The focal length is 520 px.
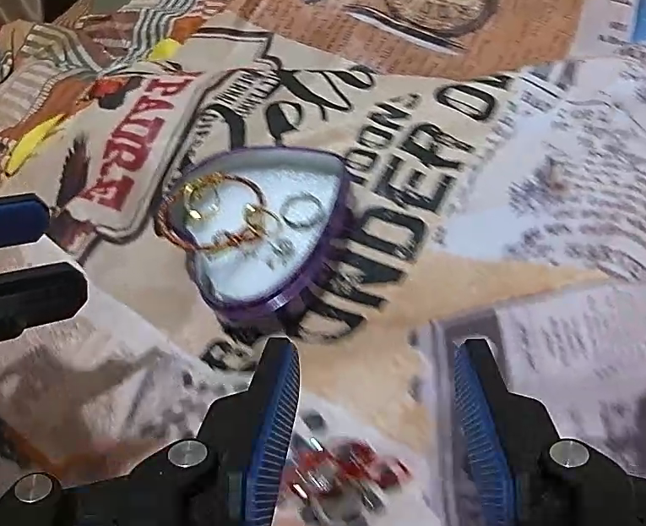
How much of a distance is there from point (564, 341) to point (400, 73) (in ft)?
1.113

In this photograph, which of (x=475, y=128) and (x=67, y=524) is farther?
(x=475, y=128)

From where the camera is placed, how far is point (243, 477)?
0.079m

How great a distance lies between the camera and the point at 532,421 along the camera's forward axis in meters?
0.087

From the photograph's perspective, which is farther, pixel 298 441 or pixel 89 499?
pixel 298 441

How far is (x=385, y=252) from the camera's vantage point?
0.274m

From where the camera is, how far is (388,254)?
0.895 feet

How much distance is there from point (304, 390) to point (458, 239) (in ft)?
0.387

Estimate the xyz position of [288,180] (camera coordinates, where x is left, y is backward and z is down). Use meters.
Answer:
(0.019, -0.284, -0.045)

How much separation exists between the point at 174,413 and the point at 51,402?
73 millimetres

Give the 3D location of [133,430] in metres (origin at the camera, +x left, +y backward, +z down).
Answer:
(0.092, -0.230, 0.081)

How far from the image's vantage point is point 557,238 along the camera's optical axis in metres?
0.240

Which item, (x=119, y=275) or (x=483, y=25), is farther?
(x=483, y=25)

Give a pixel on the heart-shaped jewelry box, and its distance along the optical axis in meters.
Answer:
[264,243], 0.266 meters

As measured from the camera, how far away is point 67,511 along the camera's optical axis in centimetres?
7.1

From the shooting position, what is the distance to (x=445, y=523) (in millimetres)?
165

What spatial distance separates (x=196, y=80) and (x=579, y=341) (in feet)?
1.032

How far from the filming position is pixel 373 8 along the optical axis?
1.558ft
